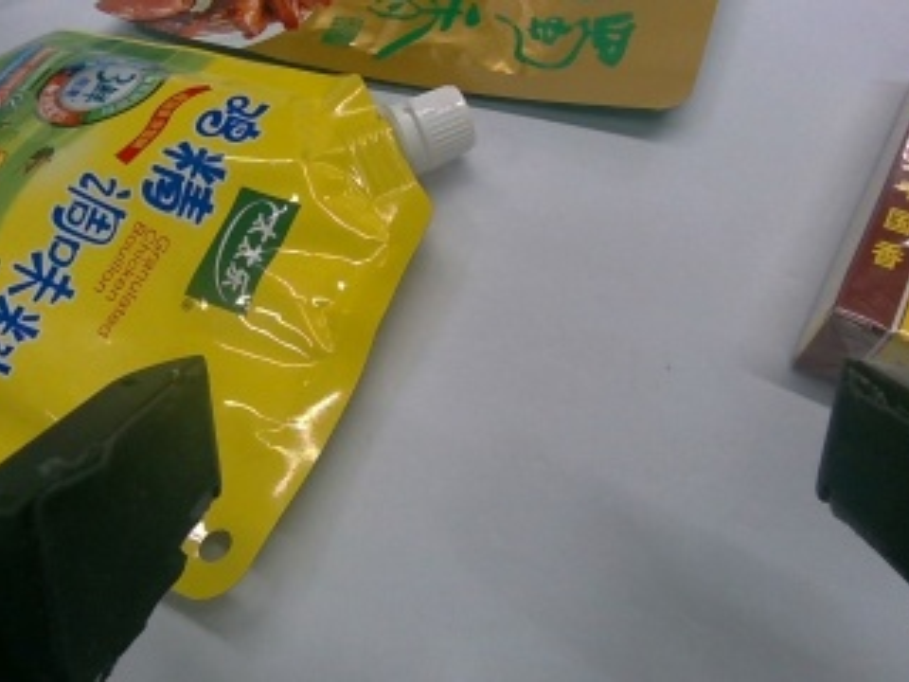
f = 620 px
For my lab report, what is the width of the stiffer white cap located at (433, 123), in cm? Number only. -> 2.1
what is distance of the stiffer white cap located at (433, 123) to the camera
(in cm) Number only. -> 17.5
